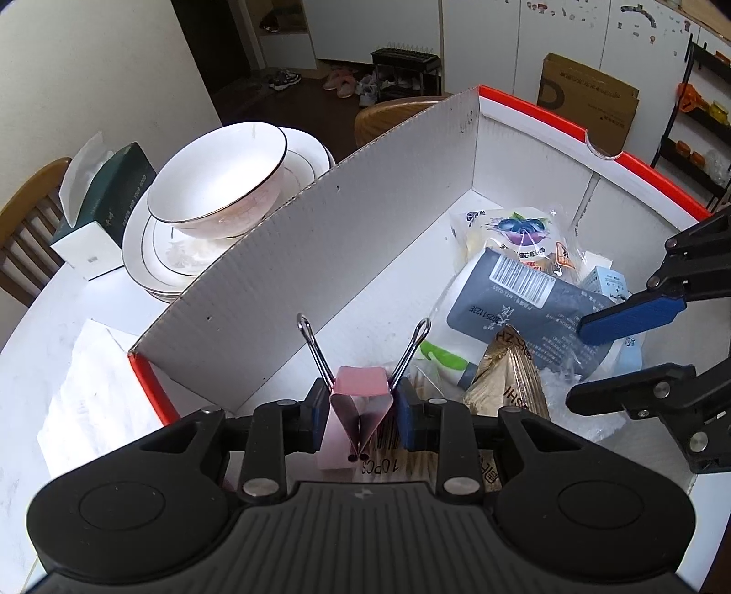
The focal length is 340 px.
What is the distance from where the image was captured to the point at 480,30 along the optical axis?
3.904 ft

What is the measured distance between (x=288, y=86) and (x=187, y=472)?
2735 millimetres

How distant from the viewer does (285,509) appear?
5.3 centimetres

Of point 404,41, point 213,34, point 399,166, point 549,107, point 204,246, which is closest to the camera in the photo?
point 399,166

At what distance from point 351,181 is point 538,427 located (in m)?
0.152

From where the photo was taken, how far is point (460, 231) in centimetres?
25.5

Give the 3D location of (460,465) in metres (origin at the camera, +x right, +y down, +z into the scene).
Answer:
(0.021, 0.035, 0.067)

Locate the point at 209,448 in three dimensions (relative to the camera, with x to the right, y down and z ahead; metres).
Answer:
(-0.037, 0.035, 0.073)

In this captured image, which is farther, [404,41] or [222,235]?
[404,41]

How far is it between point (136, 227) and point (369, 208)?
0.226m

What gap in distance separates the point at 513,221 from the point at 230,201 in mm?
218

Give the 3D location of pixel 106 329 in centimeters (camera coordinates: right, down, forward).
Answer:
(-25.6, 2.5, 27.4)

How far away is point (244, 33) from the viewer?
203.3 cm

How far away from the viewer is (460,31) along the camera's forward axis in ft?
4.125

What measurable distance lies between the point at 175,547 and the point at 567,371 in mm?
181

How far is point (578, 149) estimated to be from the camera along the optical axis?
181 millimetres

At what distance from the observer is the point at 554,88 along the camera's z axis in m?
1.097

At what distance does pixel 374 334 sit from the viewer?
0.236m

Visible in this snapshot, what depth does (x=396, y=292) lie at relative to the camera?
25.1cm

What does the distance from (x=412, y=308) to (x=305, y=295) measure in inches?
3.12

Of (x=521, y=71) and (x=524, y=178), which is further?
(x=521, y=71)

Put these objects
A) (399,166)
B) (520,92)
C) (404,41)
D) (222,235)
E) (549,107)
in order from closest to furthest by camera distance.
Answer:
(399,166)
(222,235)
(549,107)
(520,92)
(404,41)
